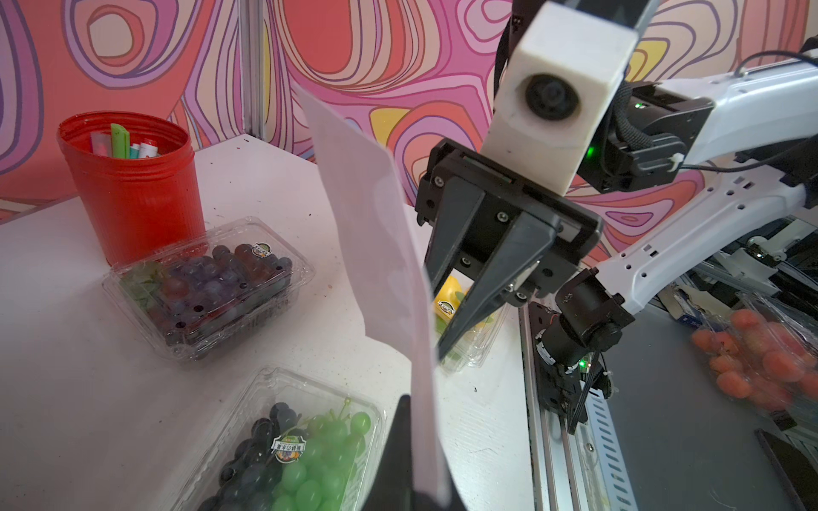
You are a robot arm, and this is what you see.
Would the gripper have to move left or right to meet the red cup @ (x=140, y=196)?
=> Left.
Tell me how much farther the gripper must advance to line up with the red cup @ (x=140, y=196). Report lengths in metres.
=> 0.233 metres.
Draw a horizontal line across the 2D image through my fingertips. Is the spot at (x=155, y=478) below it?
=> Yes.
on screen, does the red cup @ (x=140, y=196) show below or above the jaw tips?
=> Above.
